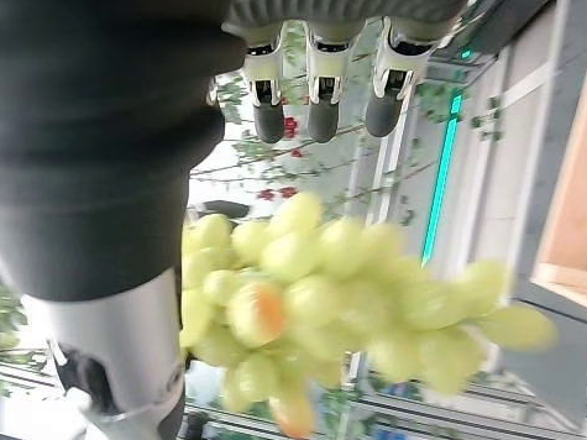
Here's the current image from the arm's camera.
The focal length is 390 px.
Identify the one closer to the camera: the surface at (25, 187) or the surface at (457, 9).
Answer: The surface at (25, 187).
Identify the one closer to the camera: the surface at (574, 173) or the surface at (447, 300).
Answer: The surface at (447, 300).
Identify the one closer to the camera: the surface at (98, 267) or the surface at (410, 52).
Answer: The surface at (98, 267).
